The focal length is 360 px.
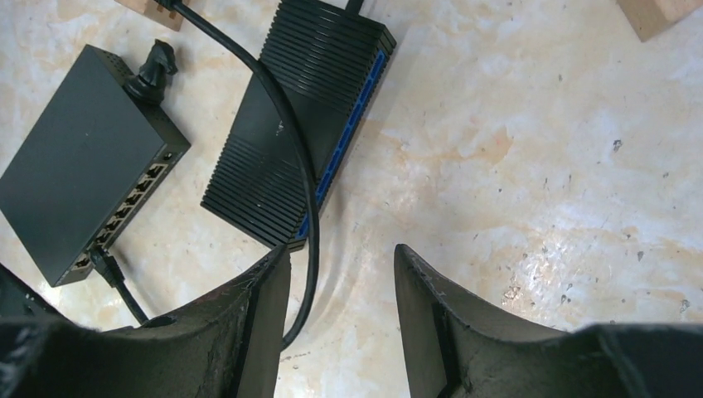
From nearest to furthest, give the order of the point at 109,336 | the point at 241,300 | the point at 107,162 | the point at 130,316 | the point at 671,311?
the point at 109,336
the point at 241,300
the point at 671,311
the point at 107,162
the point at 130,316

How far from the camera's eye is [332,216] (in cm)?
22.8

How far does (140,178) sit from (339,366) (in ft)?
0.61

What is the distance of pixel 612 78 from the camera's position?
0.18 meters

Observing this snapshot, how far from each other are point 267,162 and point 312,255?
6.1cm

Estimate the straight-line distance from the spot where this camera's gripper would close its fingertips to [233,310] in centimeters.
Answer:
7.3

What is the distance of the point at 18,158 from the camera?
0.28m

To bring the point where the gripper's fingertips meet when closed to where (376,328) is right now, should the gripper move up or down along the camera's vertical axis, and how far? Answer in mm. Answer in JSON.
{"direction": "down", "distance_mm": 59}

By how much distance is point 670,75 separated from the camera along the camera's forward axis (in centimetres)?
17.1

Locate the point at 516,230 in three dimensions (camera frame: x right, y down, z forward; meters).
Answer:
(0.090, 0.016, 0.195)

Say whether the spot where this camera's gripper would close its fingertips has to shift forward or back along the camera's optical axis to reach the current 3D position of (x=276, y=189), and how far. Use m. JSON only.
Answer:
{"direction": "forward", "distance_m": 0.061}

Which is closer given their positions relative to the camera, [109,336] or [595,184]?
[109,336]

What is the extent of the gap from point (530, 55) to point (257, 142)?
159 millimetres

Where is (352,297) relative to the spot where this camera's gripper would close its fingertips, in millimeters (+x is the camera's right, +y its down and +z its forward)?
(5, 40, 78)

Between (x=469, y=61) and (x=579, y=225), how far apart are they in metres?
0.11

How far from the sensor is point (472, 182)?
0.661 ft

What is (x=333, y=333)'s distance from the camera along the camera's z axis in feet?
0.76

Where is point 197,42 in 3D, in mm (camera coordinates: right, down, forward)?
(-110, -113, 254)

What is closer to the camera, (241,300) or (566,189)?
(241,300)

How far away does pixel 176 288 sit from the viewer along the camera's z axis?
0.27 meters

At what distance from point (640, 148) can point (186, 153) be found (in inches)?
10.93

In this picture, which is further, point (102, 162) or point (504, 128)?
point (102, 162)

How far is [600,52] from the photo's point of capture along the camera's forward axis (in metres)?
0.18

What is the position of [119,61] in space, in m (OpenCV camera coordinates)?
(-0.177, -0.106, 0.270)

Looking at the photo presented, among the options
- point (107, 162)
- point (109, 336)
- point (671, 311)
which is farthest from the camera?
point (107, 162)

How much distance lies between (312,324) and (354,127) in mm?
130

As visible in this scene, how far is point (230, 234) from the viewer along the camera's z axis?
0.25 meters
